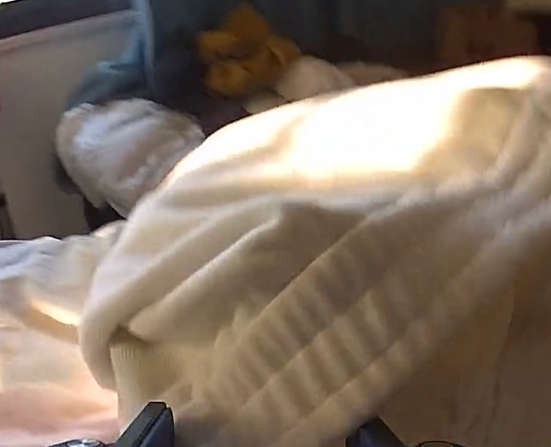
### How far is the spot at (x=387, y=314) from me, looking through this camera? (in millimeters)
about 120 millimeters

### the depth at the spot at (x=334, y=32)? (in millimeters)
about 1864 millimeters

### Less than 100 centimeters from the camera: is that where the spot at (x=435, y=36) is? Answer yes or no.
no

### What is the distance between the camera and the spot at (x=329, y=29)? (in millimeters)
about 1859 millimeters

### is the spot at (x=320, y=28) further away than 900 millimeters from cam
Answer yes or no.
yes

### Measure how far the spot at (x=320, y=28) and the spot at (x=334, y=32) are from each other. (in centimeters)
about 5.2 centimeters

